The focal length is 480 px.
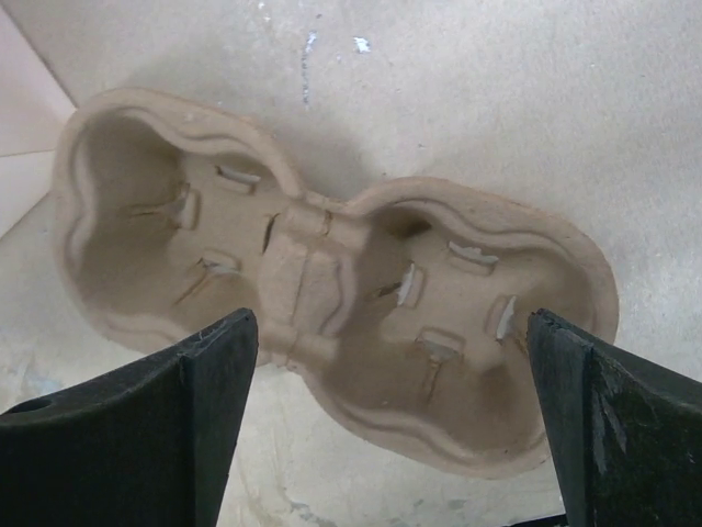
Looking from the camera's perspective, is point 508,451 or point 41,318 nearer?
point 508,451

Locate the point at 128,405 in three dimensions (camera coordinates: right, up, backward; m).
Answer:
(-0.037, -0.024, -0.082)

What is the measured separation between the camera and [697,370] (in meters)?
0.182

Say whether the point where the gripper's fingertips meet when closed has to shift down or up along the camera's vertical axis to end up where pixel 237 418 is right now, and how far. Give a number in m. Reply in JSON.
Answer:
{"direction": "down", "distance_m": 0.025}

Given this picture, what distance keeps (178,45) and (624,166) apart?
19.1 cm

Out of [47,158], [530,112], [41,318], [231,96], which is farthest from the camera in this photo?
[41,318]

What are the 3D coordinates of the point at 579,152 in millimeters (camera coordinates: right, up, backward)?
(88, 43, -176)

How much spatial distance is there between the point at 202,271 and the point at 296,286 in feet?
0.241

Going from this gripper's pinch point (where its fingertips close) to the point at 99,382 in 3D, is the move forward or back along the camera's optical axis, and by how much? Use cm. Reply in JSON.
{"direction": "back", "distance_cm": 5.4}

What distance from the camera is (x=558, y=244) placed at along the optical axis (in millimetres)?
147

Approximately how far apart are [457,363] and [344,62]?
0.135 meters

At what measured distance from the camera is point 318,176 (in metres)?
0.209

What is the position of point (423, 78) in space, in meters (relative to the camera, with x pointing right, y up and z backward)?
(0.029, 0.073, -0.186)

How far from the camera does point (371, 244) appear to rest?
0.581 ft

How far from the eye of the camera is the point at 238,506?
273 mm

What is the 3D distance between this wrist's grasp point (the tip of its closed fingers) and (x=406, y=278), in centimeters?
6.1

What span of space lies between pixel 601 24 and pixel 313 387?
0.171 meters

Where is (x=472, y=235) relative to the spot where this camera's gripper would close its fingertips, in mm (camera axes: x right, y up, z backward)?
(27, 27, -7)

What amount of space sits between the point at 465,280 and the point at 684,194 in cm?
9.0

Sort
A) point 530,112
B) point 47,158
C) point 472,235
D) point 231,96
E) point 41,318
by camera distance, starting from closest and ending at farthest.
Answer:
point 472,235 → point 530,112 → point 231,96 → point 47,158 → point 41,318

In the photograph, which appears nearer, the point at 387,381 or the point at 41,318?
the point at 387,381

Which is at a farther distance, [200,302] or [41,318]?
[41,318]

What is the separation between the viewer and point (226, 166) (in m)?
0.218

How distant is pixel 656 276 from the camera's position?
178 mm

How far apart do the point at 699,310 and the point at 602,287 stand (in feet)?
0.224

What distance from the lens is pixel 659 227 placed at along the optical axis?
174 millimetres

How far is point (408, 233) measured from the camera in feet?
0.651
